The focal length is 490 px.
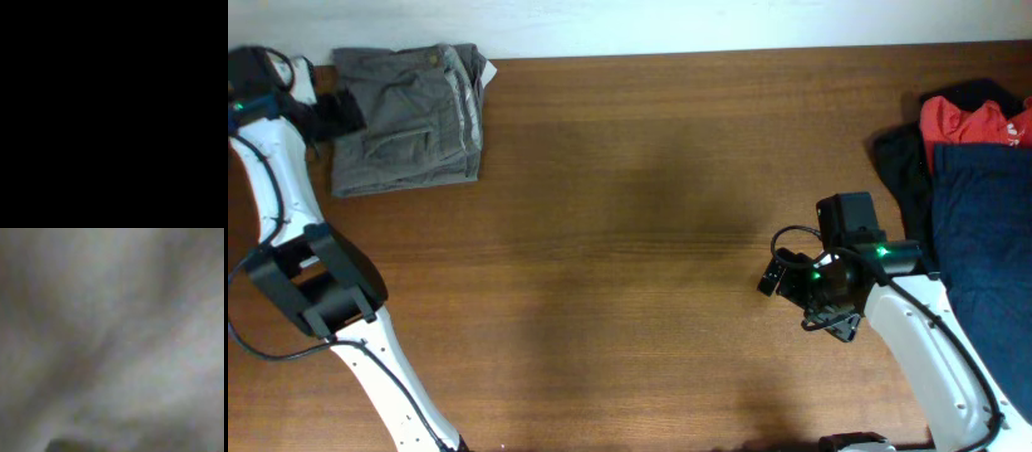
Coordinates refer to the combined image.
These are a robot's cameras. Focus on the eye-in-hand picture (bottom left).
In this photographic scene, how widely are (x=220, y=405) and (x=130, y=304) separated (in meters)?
0.045

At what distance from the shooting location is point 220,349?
17.6 centimetres

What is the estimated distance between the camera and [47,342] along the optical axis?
15.0cm

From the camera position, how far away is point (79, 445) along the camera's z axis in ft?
0.502

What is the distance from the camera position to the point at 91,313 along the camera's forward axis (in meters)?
0.155

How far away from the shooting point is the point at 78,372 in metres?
0.153

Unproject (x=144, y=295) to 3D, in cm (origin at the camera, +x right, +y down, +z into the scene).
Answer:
(0.9, -1.4, 16.3)

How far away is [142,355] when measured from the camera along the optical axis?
0.533 feet

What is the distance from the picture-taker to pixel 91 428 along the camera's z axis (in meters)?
0.155

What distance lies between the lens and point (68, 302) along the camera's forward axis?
153 mm

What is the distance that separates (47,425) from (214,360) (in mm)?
60

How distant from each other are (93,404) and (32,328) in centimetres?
3.0

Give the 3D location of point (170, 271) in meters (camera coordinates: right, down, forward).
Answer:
(0.018, -0.022, 0.168)

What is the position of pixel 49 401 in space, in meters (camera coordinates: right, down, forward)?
(-0.019, 0.018, 0.149)

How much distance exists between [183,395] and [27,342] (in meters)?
0.054

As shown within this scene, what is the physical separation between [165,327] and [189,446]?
39mm

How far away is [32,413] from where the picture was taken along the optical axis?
0.147 m
